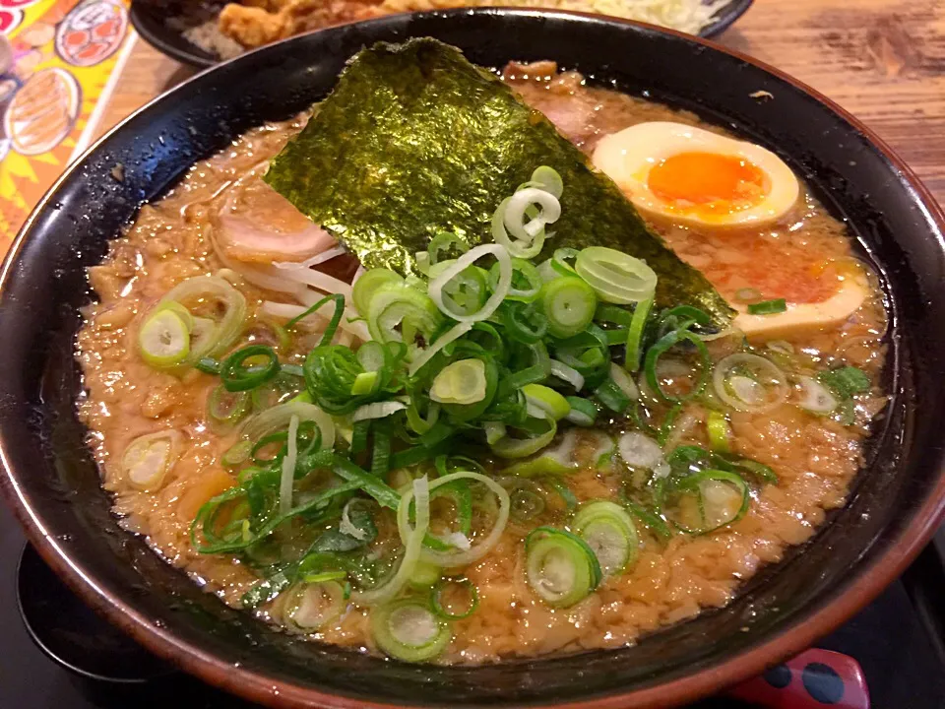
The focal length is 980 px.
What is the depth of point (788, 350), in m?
0.220
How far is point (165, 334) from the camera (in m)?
0.221
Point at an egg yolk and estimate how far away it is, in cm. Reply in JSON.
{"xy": [708, 183], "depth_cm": 25.2}
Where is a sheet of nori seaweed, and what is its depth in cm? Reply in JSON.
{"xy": [454, 168], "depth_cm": 23.3}
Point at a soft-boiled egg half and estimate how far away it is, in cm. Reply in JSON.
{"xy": [696, 174], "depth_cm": 25.4}
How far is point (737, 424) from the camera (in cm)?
20.9
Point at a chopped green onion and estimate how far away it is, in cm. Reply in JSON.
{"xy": [479, 542], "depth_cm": 19.3}
